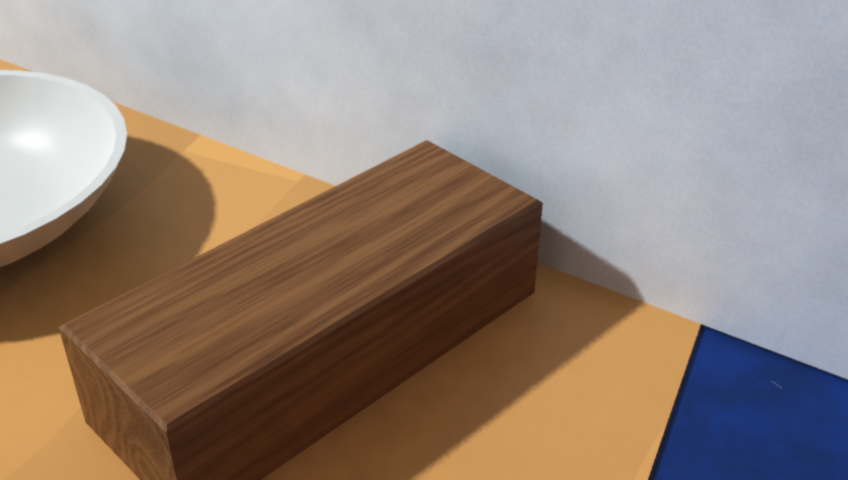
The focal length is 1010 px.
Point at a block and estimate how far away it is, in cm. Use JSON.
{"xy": [303, 318], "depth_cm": 20.6}
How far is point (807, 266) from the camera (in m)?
0.225
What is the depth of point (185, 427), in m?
0.185
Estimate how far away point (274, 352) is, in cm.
19.8
